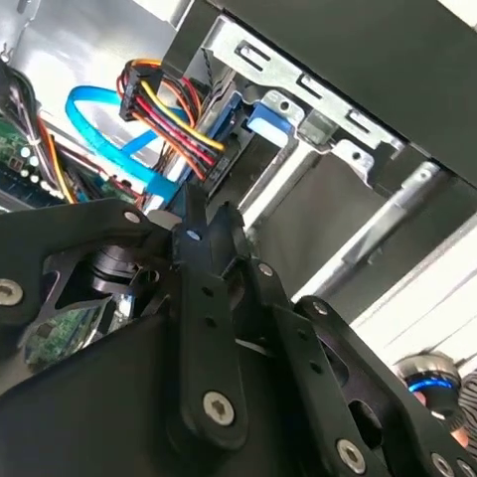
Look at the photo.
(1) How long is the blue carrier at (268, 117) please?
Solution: 18 millimeters
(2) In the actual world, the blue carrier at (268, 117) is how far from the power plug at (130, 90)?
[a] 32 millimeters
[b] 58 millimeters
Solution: b
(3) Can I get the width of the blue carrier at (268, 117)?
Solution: 11 millimeters
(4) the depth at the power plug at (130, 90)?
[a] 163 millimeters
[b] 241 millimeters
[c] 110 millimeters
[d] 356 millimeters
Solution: a
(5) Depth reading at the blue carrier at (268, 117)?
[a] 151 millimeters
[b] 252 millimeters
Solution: a
